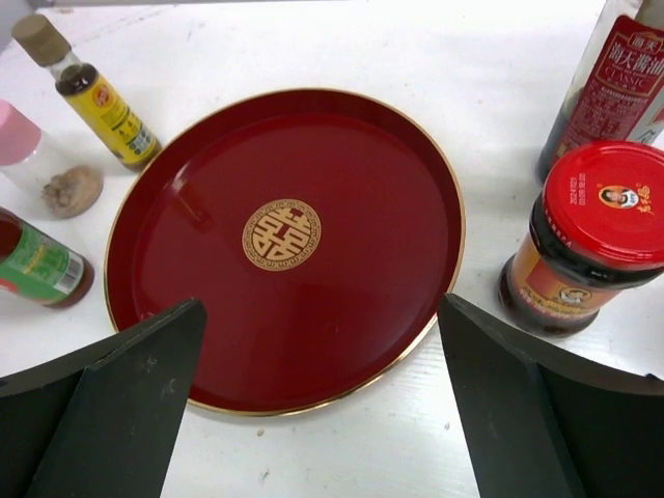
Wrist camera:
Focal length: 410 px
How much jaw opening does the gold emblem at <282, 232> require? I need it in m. 0.069 m
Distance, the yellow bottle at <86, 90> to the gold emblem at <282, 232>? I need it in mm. 202 mm
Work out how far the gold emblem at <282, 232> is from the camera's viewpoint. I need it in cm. 35.6 cm
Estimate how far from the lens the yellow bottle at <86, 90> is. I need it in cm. 33.7 cm
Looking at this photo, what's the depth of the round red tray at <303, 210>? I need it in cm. 36.4 cm
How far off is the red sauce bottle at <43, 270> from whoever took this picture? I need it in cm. 31.8 cm
